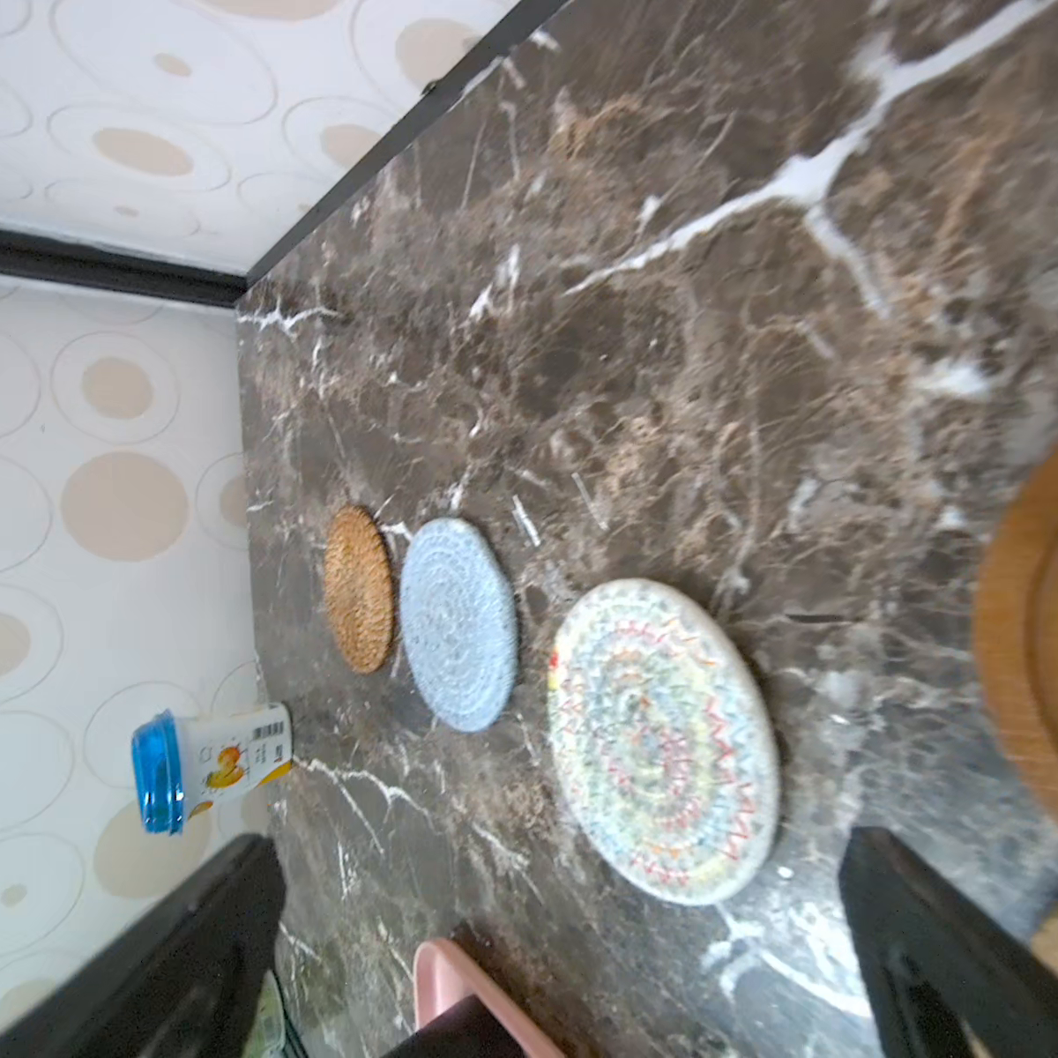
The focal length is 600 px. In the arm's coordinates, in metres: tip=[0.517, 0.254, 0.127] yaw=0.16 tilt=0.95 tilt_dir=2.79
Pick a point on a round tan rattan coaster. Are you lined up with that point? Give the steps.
Round tan rattan coaster: pixel (354, 563)
Where the gripper would land if lowered straight down: (854, 706)
Gap right in the picture ≈ -0.327 m
Gap up in the picture ≈ 0.007 m
Picture right, in the arm's axes = (cos(yaw), sin(yaw)) = (cos(0.16), sin(0.16)) = (0.987, 0.159)
Picture up, in the arm's axes = (-sin(yaw), cos(yaw)) = (-0.159, 0.987)
Move = gap right × picture right + gap up × picture up = -0.327 × (0.987, 0.159) + 0.007 × (-0.159, 0.987) = (-0.324, -0.045) m
Target = tip + move = (0.517, 0.254) + (-0.324, -0.045) = (0.193, 0.209) m
Distance to move = √((-0.324)² + (-0.045)²) = 0.327 m
Lined up (within 0.02 m)? 0.327 ≥ 0.02, so no
